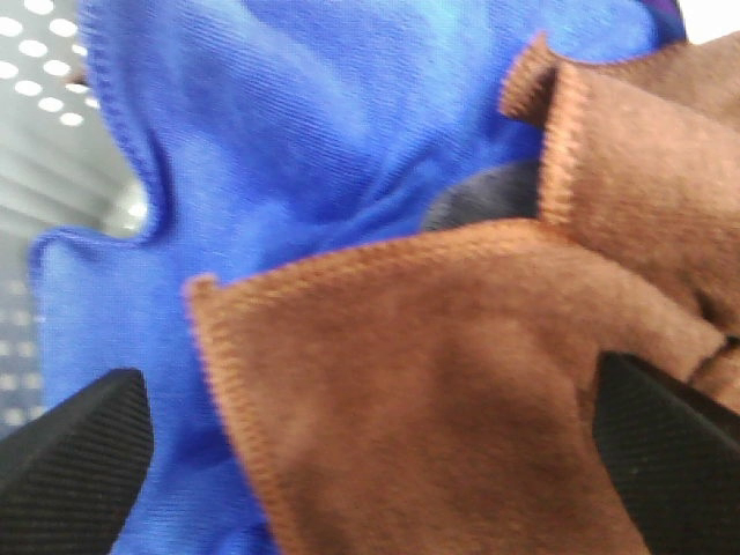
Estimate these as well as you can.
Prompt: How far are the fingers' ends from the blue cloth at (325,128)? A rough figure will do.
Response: 84 millimetres

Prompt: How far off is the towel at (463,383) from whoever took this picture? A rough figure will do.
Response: 123 millimetres

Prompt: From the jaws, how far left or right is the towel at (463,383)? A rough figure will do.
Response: right 21 millimetres

